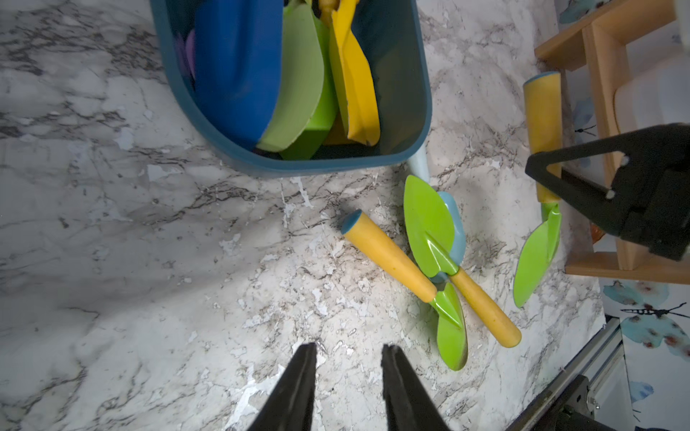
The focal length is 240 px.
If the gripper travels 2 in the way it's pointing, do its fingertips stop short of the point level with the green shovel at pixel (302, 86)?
Yes.

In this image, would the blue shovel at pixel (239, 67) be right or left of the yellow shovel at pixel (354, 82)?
Left.

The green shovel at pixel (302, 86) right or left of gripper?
Left.

